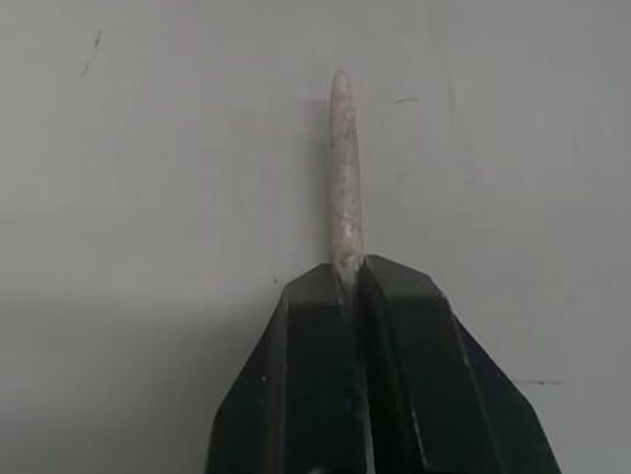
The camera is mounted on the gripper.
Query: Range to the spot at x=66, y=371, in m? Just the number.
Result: 0.098
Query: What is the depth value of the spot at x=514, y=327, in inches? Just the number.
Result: 4.1
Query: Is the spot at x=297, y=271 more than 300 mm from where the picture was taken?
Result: nope
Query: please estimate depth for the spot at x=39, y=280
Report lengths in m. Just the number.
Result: 0.103
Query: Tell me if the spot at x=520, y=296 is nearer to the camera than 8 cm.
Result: nope
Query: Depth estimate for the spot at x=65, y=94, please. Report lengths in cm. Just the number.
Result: 11.6
